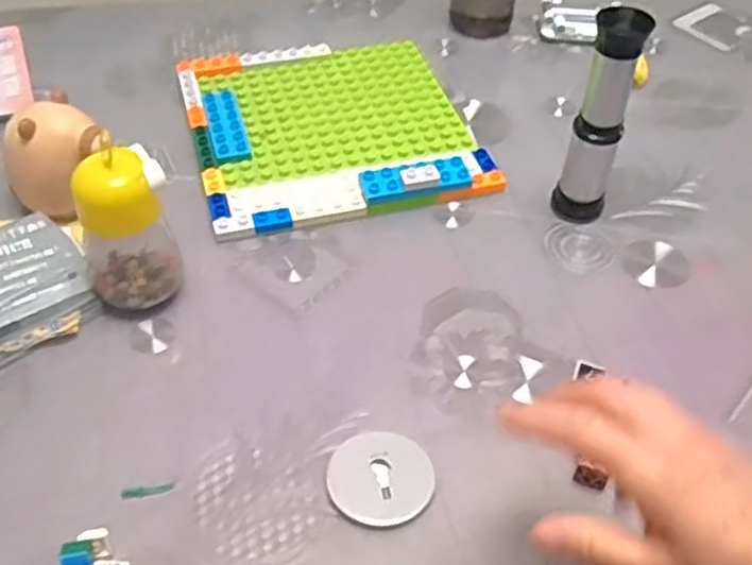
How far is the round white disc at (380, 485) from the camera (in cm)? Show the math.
Edge pixels: (325, 480), (435, 480)
True size ≈ 7.0 cm
Size in pixels = 435 - 325 = 110 px
Focal length ≈ 770 px
Depth = focal length × true size / size in pixels = 770 × 7.0 / 110 = 49.0 cm
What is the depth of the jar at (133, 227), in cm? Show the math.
Edge pixels: (90, 154), (152, 308)
True size ≈ 11.9 cm
Size in pixels = √((152 - 90)² + (308 - 154)²) = 166 px
Depth = focal length × true size / size in pixels = 770 × 11.9 / 166 = 55.2 cm
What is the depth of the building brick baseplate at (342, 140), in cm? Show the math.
Edge pixels: (208, 208), (494, 160)
True size ≈ 27.3 cm
Size in pixels = √((494 - 208)² + (208 - 160)²) = 290 px
Depth = focal length × true size / size in pixels = 770 × 27.3 / 290 = 72.5 cm
